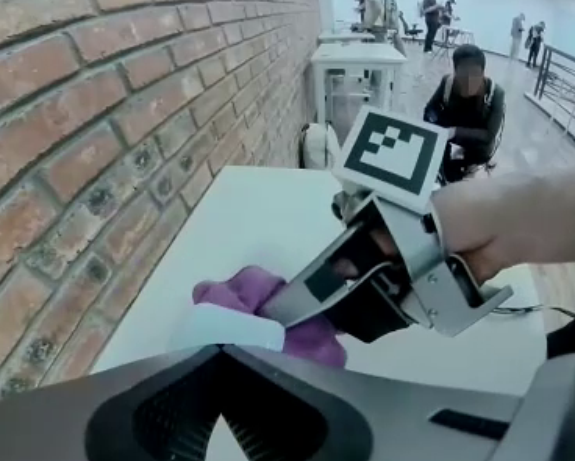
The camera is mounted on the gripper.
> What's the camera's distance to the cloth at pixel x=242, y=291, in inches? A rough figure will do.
8in.
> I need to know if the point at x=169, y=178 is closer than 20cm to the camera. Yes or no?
No.
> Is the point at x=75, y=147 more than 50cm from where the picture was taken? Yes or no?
No.
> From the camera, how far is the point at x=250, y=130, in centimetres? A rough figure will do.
70cm.
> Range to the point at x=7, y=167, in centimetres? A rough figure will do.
11cm.
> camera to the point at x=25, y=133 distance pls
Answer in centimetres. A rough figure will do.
13cm.
